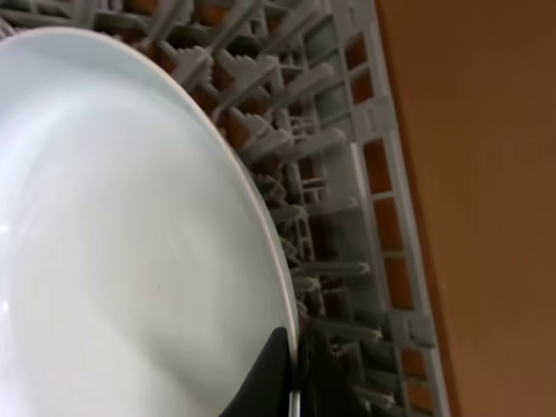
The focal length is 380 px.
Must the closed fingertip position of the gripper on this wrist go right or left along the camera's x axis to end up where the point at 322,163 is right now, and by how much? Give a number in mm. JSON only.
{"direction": "right", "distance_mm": 39}

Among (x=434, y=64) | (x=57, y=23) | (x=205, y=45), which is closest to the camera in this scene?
(x=57, y=23)

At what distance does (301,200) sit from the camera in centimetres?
35.7

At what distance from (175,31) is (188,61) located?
0.028m

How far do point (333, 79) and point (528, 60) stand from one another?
19.9cm

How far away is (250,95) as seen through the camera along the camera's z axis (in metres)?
0.331

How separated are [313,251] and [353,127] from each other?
0.408 ft

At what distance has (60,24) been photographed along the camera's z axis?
0.258 metres

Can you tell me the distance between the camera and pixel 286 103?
0.349 metres

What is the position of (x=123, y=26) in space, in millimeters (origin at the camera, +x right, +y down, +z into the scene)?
(-115, -136, 283)

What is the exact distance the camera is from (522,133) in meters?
0.369

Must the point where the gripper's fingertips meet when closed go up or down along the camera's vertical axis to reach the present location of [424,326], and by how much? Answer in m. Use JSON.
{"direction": "down", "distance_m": 0.070}

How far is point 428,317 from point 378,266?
0.061 m

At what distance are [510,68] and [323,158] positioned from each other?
218 mm

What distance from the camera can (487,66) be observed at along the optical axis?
0.389 m

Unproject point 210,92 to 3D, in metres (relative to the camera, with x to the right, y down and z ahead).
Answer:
(-0.055, -0.095, 0.310)

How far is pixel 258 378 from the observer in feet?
0.217

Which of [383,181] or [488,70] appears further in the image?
[488,70]

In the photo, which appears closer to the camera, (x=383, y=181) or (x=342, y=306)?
(x=383, y=181)

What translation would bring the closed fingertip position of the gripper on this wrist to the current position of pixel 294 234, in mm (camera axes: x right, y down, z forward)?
(12, -10, 262)

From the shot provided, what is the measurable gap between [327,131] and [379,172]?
0.208 feet

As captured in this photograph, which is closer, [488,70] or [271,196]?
[271,196]

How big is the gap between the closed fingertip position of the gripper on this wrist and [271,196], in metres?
0.247

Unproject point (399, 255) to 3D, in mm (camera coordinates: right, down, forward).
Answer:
(110, 43, 336)

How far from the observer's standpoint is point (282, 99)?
1.134 ft

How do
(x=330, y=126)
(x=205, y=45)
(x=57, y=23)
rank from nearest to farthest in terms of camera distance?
(x=57, y=23)
(x=205, y=45)
(x=330, y=126)

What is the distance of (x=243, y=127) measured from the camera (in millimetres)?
328
